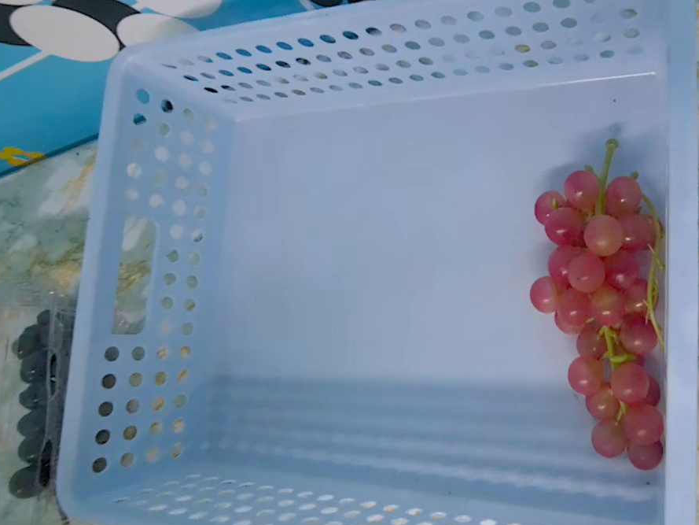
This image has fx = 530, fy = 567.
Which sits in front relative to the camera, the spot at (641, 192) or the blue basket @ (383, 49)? The spot at (641, 192)
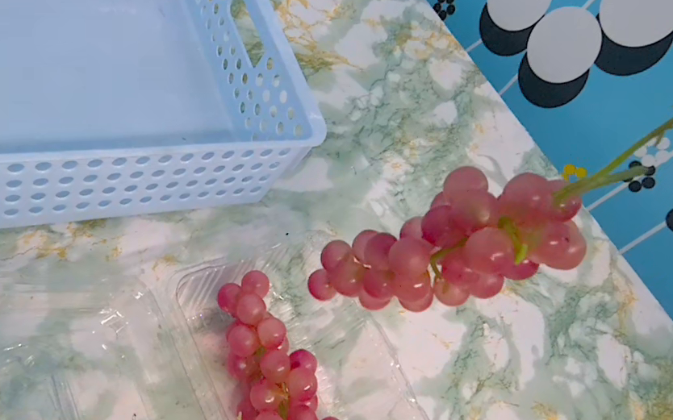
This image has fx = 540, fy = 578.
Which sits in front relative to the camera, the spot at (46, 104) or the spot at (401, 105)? The spot at (46, 104)
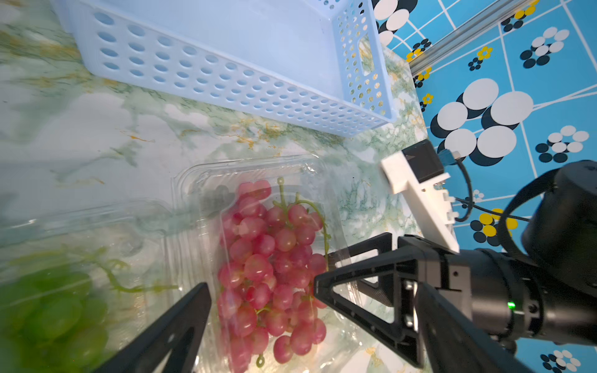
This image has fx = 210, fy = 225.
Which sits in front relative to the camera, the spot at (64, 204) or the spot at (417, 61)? The spot at (64, 204)
